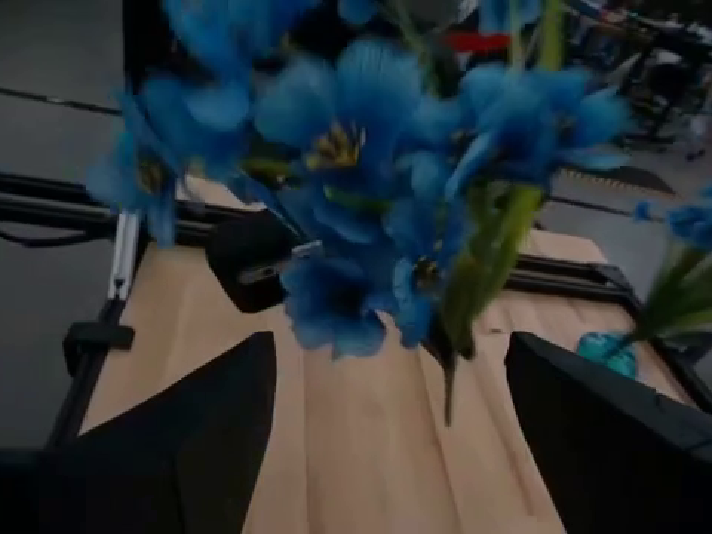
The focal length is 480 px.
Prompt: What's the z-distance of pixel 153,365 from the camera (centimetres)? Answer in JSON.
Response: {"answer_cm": 46.7}

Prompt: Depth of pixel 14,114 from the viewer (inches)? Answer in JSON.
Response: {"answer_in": 84.8}

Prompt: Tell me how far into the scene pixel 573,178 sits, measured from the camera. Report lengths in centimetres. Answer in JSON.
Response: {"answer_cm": 336.7}

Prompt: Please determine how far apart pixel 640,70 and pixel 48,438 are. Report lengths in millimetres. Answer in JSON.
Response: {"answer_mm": 5249}

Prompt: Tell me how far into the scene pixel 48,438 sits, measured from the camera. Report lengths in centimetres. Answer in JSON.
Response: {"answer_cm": 39.3}

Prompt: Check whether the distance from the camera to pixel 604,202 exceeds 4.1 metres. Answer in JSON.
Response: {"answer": false}

